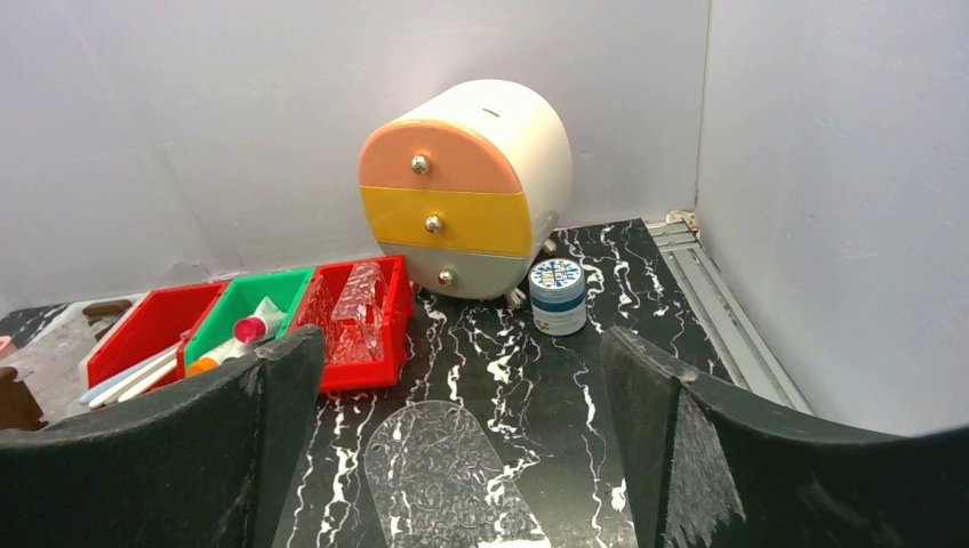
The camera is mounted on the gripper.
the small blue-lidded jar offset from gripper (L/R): Right: 9.4 cm
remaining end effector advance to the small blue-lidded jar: 28.4 cm
